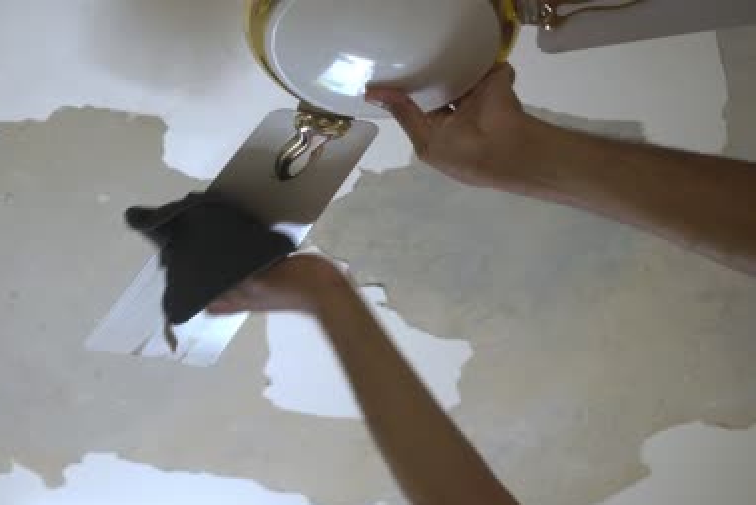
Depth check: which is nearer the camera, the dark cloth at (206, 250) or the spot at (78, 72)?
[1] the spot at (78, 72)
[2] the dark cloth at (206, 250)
[2]
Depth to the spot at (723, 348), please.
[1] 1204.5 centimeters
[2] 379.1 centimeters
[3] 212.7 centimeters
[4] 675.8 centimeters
[3]
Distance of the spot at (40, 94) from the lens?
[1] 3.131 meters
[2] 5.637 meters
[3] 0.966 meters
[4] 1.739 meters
[4]
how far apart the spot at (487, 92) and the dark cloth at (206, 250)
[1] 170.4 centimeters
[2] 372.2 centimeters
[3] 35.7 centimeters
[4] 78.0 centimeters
[3]
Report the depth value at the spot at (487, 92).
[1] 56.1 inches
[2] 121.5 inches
[1]
